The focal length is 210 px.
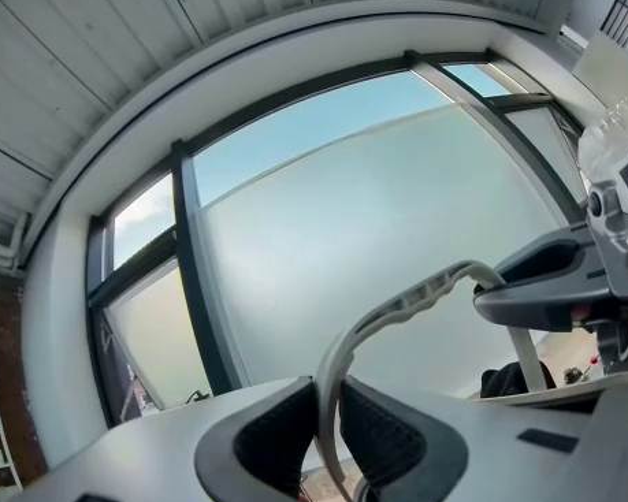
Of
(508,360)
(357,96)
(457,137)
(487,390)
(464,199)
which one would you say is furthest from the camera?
(357,96)

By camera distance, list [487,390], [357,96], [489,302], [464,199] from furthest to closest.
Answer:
[357,96], [464,199], [487,390], [489,302]

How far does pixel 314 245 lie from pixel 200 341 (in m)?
0.55

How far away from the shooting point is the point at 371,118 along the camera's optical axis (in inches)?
38.63

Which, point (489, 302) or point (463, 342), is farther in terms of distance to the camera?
point (463, 342)

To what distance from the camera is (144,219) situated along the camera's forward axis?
43.09 inches

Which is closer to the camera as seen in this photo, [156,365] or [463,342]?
[463,342]

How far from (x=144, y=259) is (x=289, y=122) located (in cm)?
103.0

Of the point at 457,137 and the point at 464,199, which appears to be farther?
the point at 457,137

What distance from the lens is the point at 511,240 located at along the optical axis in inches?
25.92

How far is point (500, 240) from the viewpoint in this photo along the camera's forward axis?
668 millimetres

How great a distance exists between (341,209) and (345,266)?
9.23 inches

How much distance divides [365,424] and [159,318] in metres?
1.20

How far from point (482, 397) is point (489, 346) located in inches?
7.63

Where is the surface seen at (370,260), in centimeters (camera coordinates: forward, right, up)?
(73.9, 20.5, -3.3)

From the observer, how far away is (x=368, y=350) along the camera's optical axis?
633mm

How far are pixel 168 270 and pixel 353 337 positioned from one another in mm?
1102

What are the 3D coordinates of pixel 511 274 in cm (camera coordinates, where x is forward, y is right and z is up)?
(13.1, 16.4, -1.5)

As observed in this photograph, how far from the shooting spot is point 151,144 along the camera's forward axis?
3.370 ft

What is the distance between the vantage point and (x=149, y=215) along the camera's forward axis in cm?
109.1

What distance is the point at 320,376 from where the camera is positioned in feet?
0.29

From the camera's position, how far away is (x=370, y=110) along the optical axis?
3.298 feet

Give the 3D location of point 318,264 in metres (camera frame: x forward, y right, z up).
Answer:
(0.770, 0.015, -0.051)
